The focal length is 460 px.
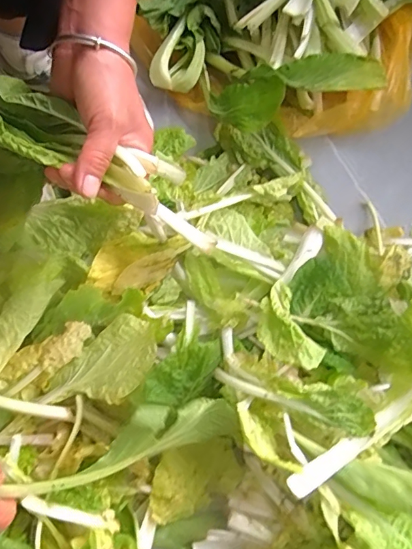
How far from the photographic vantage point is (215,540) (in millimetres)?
498

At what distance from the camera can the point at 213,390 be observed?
49.0cm

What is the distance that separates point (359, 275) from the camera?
19.80 inches

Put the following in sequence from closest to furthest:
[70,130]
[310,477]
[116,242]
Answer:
[70,130], [310,477], [116,242]

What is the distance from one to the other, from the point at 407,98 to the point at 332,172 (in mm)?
119

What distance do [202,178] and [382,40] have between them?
28.6cm

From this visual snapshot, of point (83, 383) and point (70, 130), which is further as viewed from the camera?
point (83, 383)

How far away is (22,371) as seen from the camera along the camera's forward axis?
1.543 feet

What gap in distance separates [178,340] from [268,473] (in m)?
0.159

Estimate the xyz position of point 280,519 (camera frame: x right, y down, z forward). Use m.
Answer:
(0.072, 0.241, 0.488)

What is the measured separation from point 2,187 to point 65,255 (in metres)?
0.164

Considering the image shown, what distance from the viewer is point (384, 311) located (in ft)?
1.538

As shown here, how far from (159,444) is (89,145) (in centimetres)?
28.8

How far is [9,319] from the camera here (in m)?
0.472

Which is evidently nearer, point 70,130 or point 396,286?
point 70,130

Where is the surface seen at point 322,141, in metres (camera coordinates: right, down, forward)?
(0.151, -0.173, 0.595)

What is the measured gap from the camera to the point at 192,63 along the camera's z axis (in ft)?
1.839

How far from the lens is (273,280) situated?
0.513 metres

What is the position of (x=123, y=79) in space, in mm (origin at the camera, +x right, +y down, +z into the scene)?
(-58, -138, 310)

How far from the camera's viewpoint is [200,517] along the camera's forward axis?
1.710 feet

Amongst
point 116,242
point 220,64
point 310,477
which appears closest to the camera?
point 310,477

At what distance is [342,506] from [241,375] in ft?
0.478

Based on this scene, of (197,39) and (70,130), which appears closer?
(70,130)
